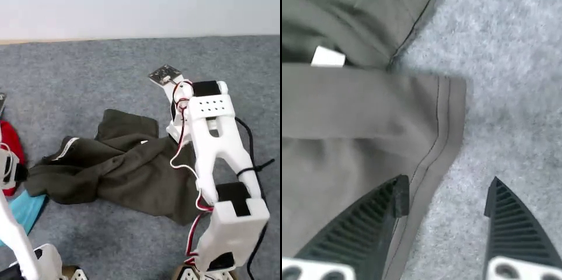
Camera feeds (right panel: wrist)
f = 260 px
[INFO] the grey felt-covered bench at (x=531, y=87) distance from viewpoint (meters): 0.167
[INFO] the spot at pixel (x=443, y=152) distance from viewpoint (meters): 0.177
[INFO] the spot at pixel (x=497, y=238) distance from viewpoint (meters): 0.089
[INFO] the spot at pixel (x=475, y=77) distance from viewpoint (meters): 0.164
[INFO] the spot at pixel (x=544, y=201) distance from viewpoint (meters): 0.196
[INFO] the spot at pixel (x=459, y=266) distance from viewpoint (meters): 0.218
